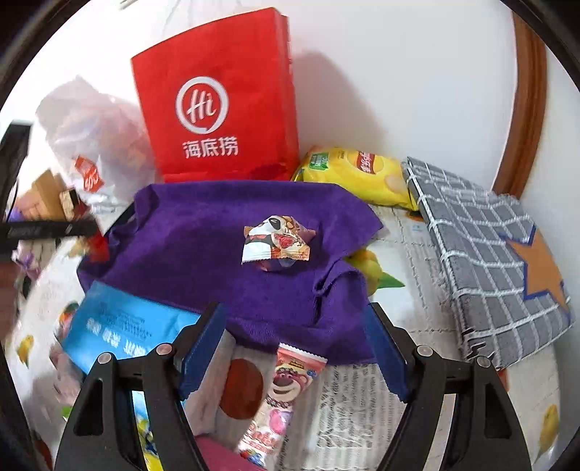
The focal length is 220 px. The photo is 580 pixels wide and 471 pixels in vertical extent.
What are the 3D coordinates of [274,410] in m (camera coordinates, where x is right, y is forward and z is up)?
(-0.013, 0.117, -0.106)

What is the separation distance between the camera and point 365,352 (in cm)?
16.0

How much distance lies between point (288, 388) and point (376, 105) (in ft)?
1.337

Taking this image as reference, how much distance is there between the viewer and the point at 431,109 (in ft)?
0.939

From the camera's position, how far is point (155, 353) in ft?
0.208

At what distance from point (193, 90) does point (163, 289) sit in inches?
9.93

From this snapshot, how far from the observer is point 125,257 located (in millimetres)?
251

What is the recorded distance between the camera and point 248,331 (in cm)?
15.4

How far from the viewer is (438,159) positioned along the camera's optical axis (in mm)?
346

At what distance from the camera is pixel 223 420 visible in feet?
0.423

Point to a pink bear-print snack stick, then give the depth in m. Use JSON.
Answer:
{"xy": [279, 395], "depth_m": 0.125}

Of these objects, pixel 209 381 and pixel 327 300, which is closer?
pixel 209 381

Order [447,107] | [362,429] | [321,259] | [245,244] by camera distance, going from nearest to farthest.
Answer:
[362,429] → [245,244] → [321,259] → [447,107]

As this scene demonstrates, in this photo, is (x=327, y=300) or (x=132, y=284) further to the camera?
(x=132, y=284)

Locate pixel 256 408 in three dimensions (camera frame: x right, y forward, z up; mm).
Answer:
(-29, 138, -125)

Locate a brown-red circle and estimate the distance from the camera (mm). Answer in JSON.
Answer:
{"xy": [239, 388], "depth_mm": 149}

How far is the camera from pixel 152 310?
13.4 centimetres

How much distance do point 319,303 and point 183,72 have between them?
318 millimetres

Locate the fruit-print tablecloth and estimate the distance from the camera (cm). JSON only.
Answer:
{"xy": [363, 399], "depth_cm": 13.8}

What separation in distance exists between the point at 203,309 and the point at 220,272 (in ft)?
0.158

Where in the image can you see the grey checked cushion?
(489, 261)
